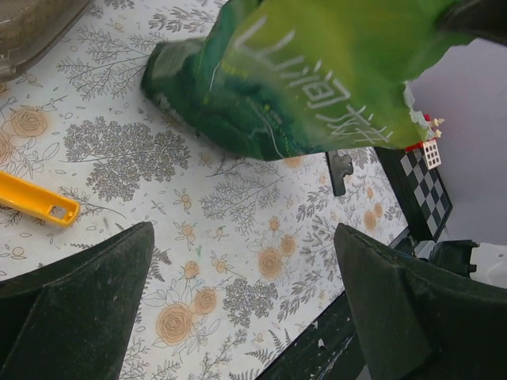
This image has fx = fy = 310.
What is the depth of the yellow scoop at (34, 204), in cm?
24.6
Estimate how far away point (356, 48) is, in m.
0.211
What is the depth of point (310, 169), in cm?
50.3
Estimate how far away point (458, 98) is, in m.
0.652
